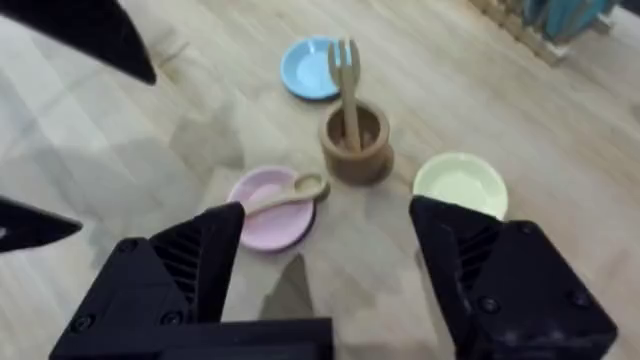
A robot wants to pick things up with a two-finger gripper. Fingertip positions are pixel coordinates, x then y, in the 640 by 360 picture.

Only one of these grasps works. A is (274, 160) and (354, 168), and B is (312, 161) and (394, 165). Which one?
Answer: B

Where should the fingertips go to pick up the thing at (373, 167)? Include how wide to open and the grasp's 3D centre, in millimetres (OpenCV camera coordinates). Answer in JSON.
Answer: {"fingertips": [[312, 122], [397, 126]], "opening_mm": 71, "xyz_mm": [25, -42, 307]}

